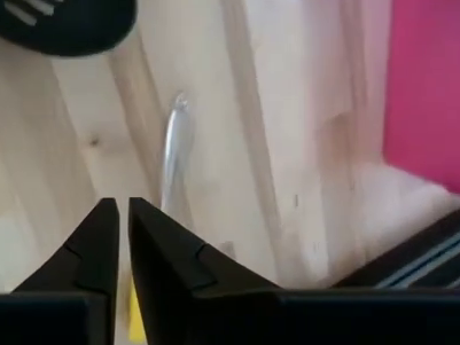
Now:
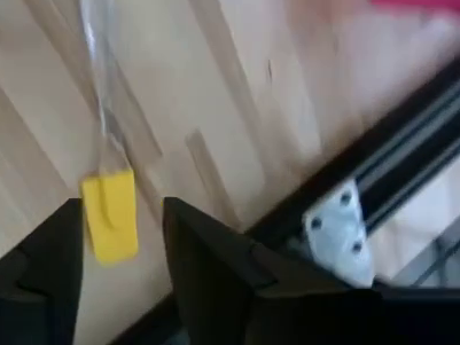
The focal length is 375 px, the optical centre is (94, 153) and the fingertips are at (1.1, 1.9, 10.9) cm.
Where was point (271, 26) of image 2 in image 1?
[303, 169]
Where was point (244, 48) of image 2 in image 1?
[280, 183]
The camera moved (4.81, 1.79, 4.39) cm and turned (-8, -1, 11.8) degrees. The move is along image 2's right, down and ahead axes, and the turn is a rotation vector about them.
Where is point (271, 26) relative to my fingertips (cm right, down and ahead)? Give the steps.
Match in image 1: (303, 169)
Lens distortion: small
Without the rotation = (303, 169) rotated by (8, 1, -11.8) degrees = (308, 72)
Disparity in y = 72 - 26 = 46 px
Pixels from centre = 72 - 153 = -81 px
Depth = (focal length * move down - pixels from centre * move ahead) / disparity = (375 * 1.79 - (-81) * 4.39) / 46 = (671.25 - (-355.59)) / 46 = 1026.84 / 46 = 22.3 cm
Right of the camera = (x - centre x) * depth / focal length = (271 - 94) * 22.3 / 375 = 10.5 cm
Down from the camera = (y - centre y) * depth / focal length = (26 - 153) * 22.3 / 375 = -7.6 cm
Offset = (right, down, depth) - fingertips = (10.5, -7.6, 22.3) - (1.1, 1.9, 10.9) = (9.4, -9.5, 11.4) cm
Between the fingers? no
